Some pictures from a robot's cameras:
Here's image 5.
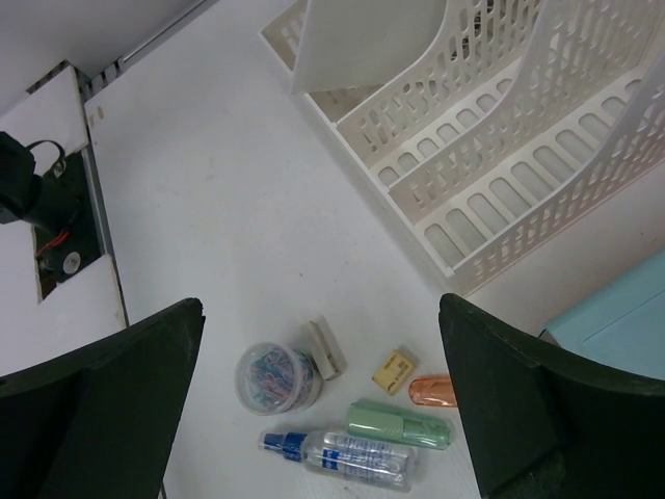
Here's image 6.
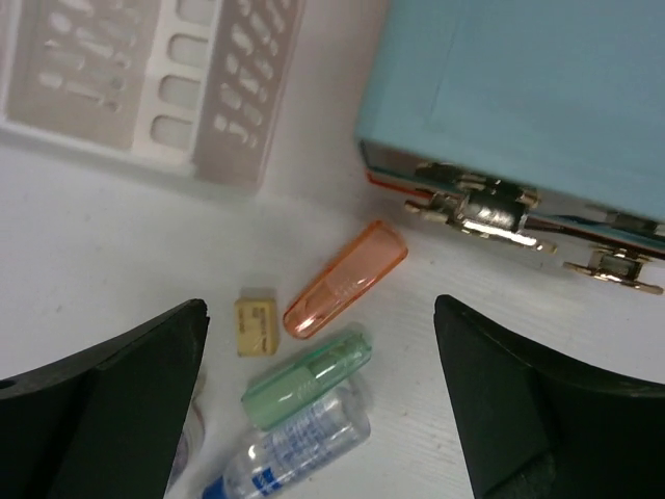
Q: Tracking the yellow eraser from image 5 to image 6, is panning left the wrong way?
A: no
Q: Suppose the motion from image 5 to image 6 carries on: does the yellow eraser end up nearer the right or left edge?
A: left
